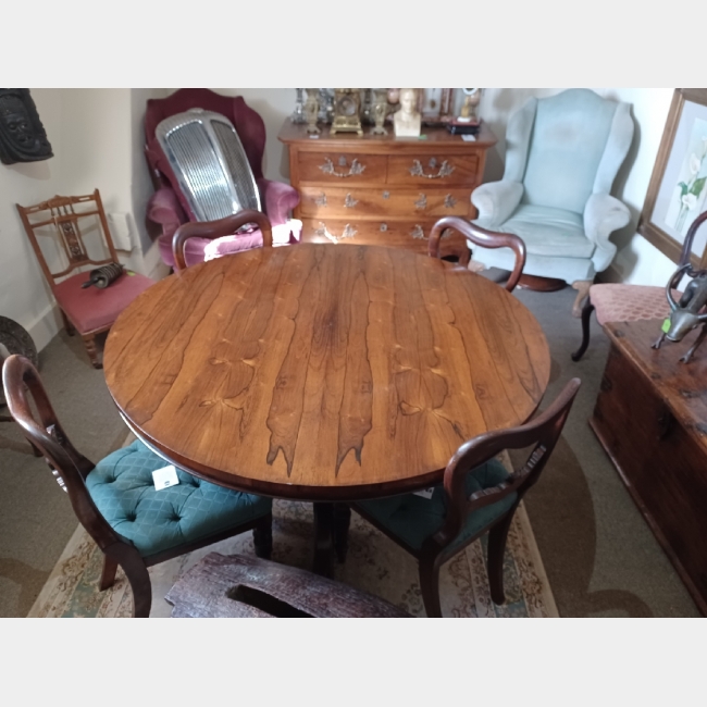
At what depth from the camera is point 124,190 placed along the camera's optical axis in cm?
303

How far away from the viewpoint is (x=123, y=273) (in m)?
2.62

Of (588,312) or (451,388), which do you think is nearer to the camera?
(451,388)

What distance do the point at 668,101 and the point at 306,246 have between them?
86.8 inches

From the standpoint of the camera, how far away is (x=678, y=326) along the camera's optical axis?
1773 millimetres

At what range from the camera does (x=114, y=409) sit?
2.32 m

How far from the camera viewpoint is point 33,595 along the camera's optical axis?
5.26 ft

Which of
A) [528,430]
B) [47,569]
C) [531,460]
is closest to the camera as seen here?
[528,430]

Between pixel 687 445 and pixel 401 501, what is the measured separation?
97 cm

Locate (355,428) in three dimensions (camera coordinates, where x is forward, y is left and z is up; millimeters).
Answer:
(1141, -4, -164)

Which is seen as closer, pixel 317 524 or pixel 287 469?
pixel 287 469

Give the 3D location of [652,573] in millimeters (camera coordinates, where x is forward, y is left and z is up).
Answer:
(1714, -986, -727)

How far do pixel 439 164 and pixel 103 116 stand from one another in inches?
76.1

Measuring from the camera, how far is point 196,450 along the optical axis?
42.3 inches

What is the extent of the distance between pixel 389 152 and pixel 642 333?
1772 millimetres

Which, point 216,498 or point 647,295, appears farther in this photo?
point 647,295

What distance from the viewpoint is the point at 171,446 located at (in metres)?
1.08

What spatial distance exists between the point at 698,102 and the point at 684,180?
353 mm

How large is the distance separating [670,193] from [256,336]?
8.11 feet

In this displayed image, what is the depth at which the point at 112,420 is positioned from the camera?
7.41 ft

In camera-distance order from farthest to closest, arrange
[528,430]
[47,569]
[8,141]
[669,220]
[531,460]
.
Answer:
[669,220]
[8,141]
[47,569]
[531,460]
[528,430]

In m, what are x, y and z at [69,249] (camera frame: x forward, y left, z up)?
(2.67, 1.46, 0.53)

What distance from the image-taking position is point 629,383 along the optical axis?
198 cm
